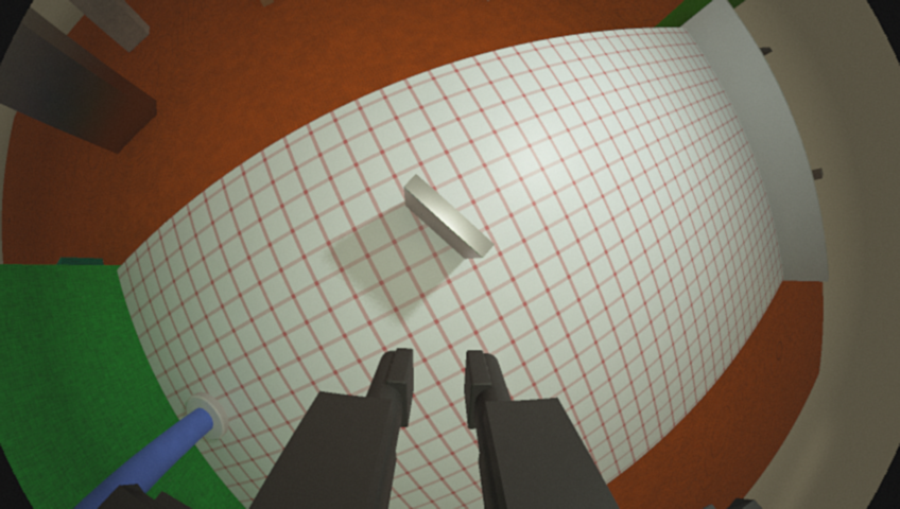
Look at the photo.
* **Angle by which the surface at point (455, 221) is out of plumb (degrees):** 90
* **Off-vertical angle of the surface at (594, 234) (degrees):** 90
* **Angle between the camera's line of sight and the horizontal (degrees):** 82
